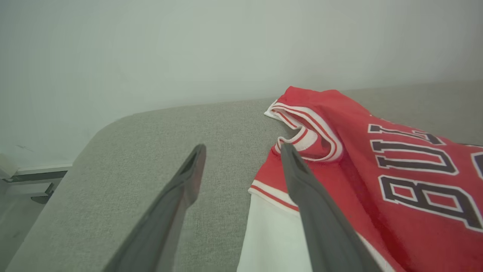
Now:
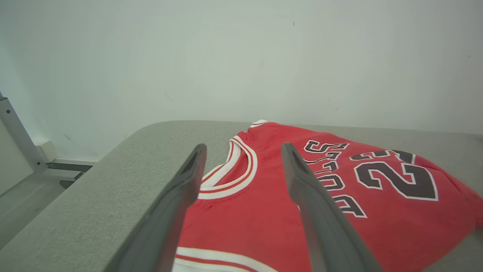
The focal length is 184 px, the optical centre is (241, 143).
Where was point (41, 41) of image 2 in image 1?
out of view
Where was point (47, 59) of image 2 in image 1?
out of view
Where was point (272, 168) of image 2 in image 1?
hidden
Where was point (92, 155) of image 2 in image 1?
[59, 160]
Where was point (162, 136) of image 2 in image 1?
[128, 150]
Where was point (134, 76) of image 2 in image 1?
[73, 55]
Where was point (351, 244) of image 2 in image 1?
on the gripper
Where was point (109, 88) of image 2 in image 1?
[45, 77]
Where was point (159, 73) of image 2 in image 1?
[106, 45]
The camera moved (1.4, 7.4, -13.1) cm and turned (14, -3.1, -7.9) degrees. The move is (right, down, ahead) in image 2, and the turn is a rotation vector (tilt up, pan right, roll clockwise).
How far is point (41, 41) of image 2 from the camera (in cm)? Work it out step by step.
Same point in image 1: out of view, so can't triangulate
Estimated depth ~ 55.5 cm
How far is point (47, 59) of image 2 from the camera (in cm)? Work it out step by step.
Same point in image 1: out of view, so can't triangulate
Estimated depth ~ 58.0 cm
